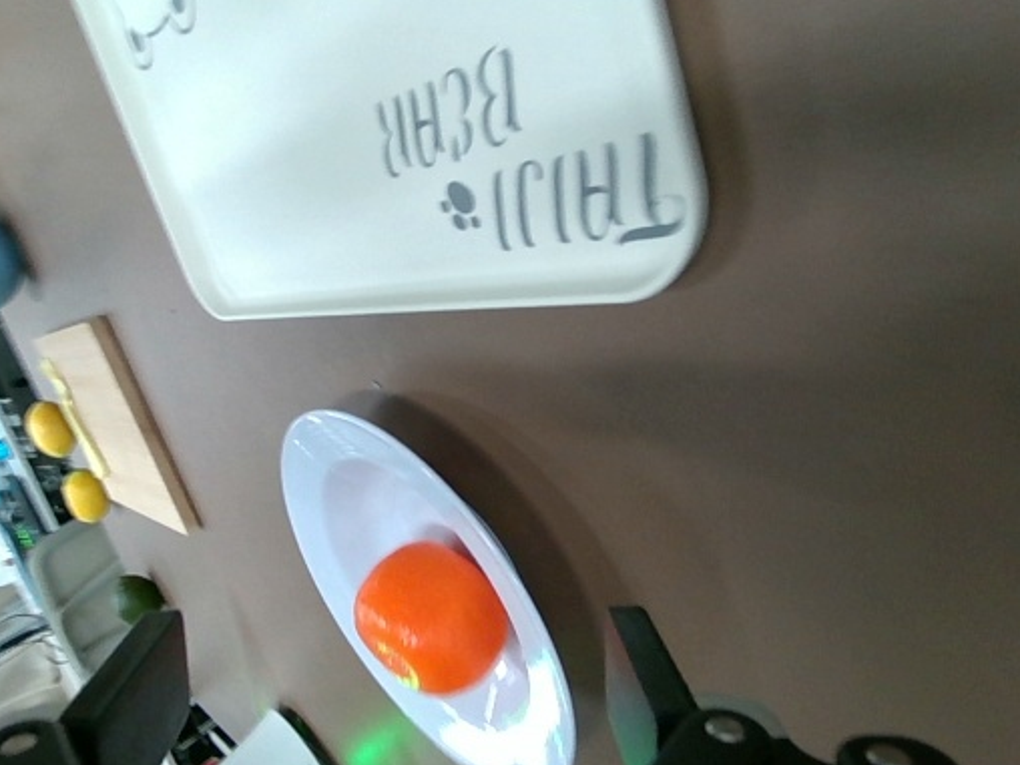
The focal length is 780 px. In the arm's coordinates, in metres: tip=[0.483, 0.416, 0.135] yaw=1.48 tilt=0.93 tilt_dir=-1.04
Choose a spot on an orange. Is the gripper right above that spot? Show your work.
Orange: at (428, 609)
Spot straight below the gripper: (729, 368)
Error right in the image ≈ -0.084 m
Error up in the image ≈ -0.150 m
Image right, in the arm's axes = (cos(yaw), sin(yaw)) = (cos(1.48), sin(1.48)) = (0.091, 0.996)
Image up, in the arm's axes = (-sin(yaw), cos(yaw)) = (-0.996, 0.091)
Move = error right × image right + error up × image up = -0.084 × (0.091, 0.996) + (-0.150) × (-0.996, 0.091) = (0.142, -0.097) m
New position = tip + move = (0.483, 0.416) + (0.142, -0.097) = (0.625, 0.319) m
Length of the move = √(0.142² + (-0.097)²) = 0.172 m
Lined up (within 0.02 m)? 0.172 ≥ 0.02, so no
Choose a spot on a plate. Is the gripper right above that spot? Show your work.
Plate: at (360, 494)
Spot straight below the gripper: (729, 368)
Error right in the image ≈ -0.175 m
Error up in the image ≈ -0.169 m
Image right, in the arm's axes = (cos(yaw), sin(yaw)) = (cos(1.48), sin(1.48)) = (0.091, 0.996)
Image up, in the arm's axes = (-sin(yaw), cos(yaw)) = (-0.996, 0.091)
Move = error right × image right + error up × image up = -0.175 × (0.091, 0.996) + (-0.169) × (-0.996, 0.091) = (0.152, -0.190) m
New position = tip + move = (0.483, 0.416) + (0.152, -0.190) = (0.635, 0.226) m
Length of the move = √(0.152² + (-0.190)²) = 0.243 m
Lined up (within 0.02 m)? 0.243 ≥ 0.02, so no
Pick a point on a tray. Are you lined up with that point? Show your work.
Tray: at (392, 77)
Spot straight below the gripper: (729, 368)
Error right in the image ≈ -0.153 m
Error up in the image ≈ 0.058 m
Image right, in the arm's axes = (cos(yaw), sin(yaw)) = (cos(1.48), sin(1.48)) = (0.091, 0.996)
Image up, in the arm's axes = (-sin(yaw), cos(yaw)) = (-0.996, 0.091)
Move = error right × image right + error up × image up = -0.153 × (0.091, 0.996) + 0.058 × (-0.996, 0.091) = (-0.072, -0.147) m
New position = tip + move = (0.483, 0.416) + (-0.072, -0.147) = (0.411, 0.269) m
Length of the move = √((-0.072)² + (-0.147)²) = 0.164 m
Lined up (within 0.02 m)? 0.164 ≥ 0.02, so no
